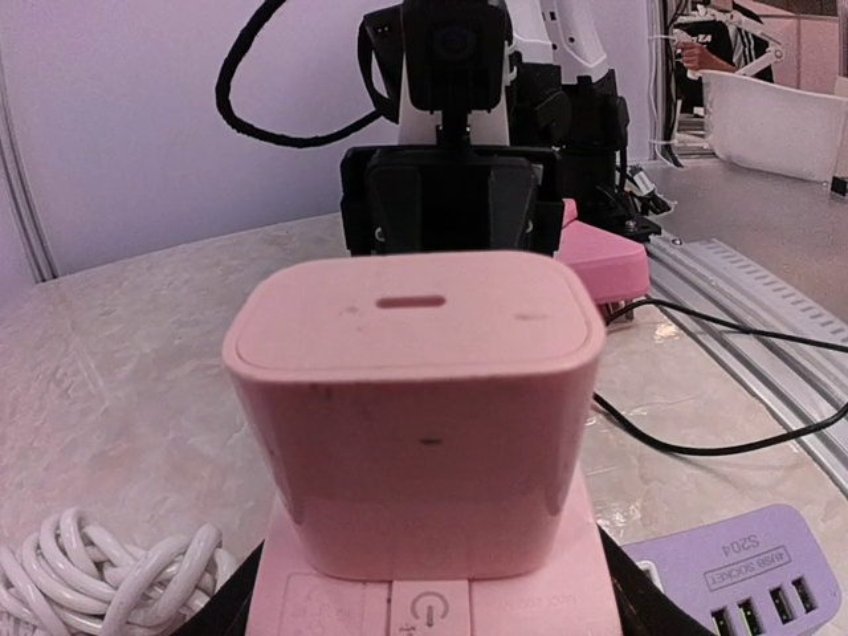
In the camera image, if the gripper moves a little to the left, is it moving away from or toward the purple power strip seen at (749, 575)?
Away from.
Someone says the pink charger seen at (416, 387) is nearer to the camera than the purple power strip seen at (749, 575). Are they right?
Yes.
If x-coordinates increased from the right edge toward the left edge, would the pink charger seen at (416, 387) have a higher x-coordinate than the purple power strip seen at (749, 575)?
Yes.
